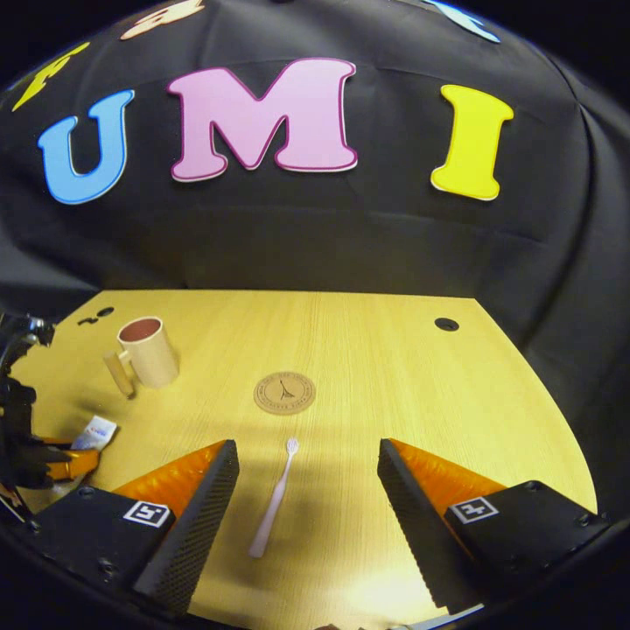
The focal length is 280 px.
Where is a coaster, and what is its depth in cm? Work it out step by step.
Location: (284, 392)
Opposite edges: (254, 393), (315, 393)
Span in pixels = 315 - 254 = 61 px
Physical span: about 8.9 cm
Depth = focal length * physical span / span in pixels = 280 * 8.9 / 61 = 40.9 cm
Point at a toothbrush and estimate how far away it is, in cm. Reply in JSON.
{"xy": [275, 499], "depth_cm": 24.4}
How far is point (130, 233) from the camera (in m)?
0.559
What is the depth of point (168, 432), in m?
0.323
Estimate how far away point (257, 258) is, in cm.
61.1
